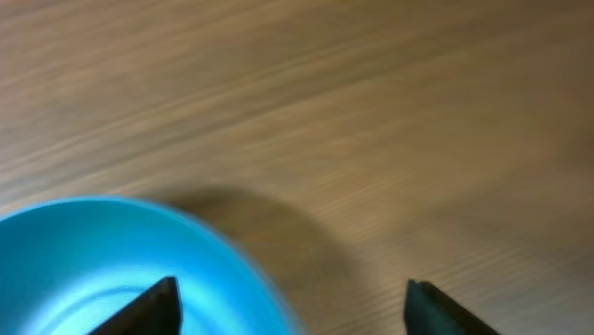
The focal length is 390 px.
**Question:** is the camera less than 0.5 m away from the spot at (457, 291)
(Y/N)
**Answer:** Y

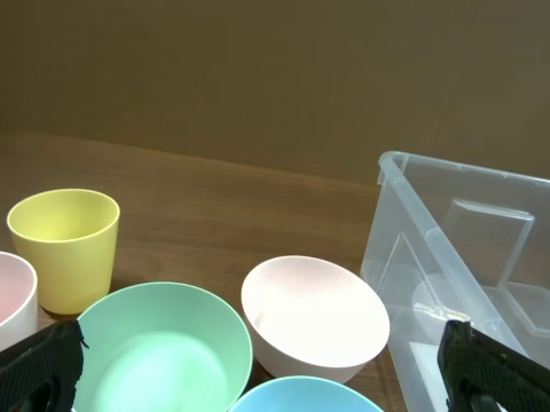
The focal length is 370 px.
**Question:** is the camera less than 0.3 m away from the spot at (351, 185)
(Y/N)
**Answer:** N

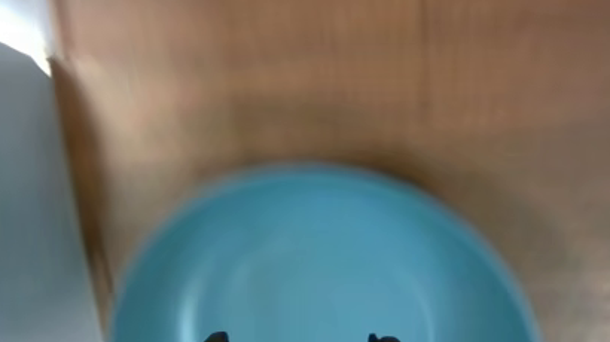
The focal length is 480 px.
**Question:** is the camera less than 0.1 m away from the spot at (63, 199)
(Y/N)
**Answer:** N

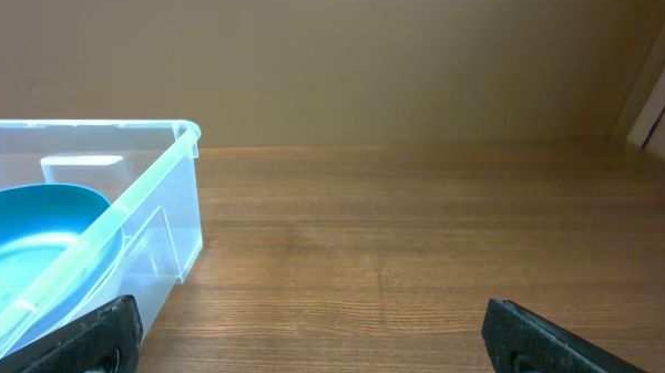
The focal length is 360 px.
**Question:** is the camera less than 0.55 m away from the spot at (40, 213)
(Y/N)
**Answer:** Y

